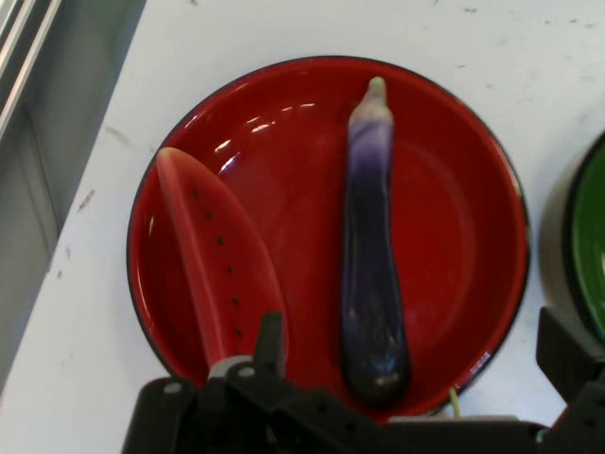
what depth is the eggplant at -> I'd estimate 328 mm.
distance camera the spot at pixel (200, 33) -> The camera is 447 mm from the spot at pixel (200, 33).
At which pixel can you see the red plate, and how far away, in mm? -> (453, 217), 367 mm
